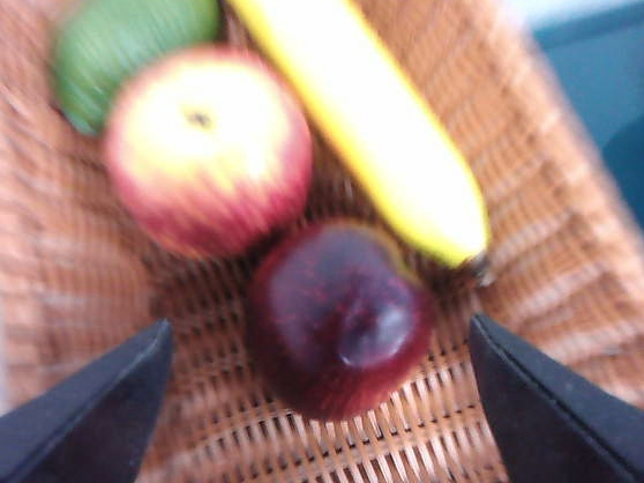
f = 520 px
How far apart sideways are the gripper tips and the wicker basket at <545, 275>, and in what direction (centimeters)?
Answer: 7.7 cm right
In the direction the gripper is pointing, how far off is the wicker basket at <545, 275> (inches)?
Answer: 2.3 in
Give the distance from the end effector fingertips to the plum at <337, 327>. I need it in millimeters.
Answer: 27 mm
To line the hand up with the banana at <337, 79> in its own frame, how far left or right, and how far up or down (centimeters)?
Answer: 0.5 cm right, 4.7 cm up
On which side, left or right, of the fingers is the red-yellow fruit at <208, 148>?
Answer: left
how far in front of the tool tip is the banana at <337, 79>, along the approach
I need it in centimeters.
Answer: 9.6 cm
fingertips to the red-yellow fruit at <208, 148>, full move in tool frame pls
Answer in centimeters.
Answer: 3.6 cm left, 3.1 cm up, 5.3 cm forward
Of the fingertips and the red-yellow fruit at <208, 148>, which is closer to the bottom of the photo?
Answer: the fingertips
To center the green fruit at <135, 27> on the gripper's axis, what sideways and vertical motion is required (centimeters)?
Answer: 7.1 cm left, 6.5 cm up
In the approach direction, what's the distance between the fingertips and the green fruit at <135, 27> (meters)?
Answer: 0.104 m
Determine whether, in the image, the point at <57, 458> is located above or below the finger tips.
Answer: below
